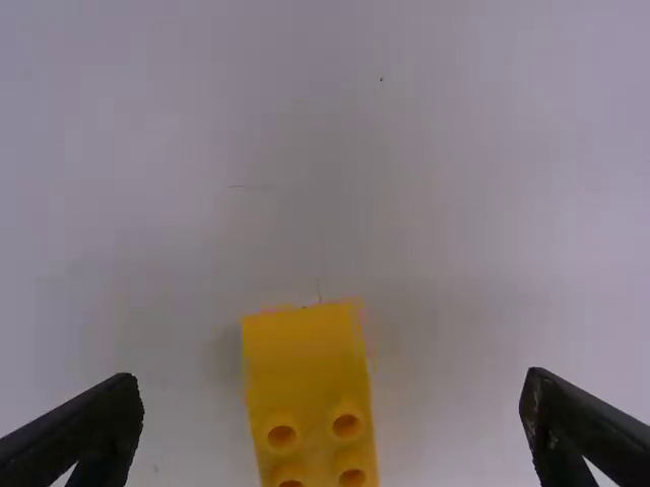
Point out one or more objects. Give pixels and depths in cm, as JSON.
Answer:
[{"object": "yellow block", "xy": [310, 376], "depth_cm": 9.3}]

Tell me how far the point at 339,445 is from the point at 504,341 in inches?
2.43

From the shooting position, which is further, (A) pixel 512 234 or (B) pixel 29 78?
(A) pixel 512 234

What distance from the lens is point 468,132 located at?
10.7 centimetres

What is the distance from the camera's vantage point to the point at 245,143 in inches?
4.00

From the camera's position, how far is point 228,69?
0.319 feet

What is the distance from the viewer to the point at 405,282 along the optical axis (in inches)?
4.54

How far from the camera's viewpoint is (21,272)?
10.3cm

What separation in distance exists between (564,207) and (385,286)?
0.188ft

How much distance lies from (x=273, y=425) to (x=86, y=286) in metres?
0.06

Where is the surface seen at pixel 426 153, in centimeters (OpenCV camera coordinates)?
(2.7, -2.6, 10.7)

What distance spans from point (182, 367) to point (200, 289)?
0.96 inches

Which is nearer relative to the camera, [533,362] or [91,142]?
[91,142]

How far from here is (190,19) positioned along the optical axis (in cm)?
9.4

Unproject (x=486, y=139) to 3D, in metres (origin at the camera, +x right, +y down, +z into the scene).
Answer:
(0.044, -0.030, 0.108)

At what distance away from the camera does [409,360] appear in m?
0.12

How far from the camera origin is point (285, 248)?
0.11 m
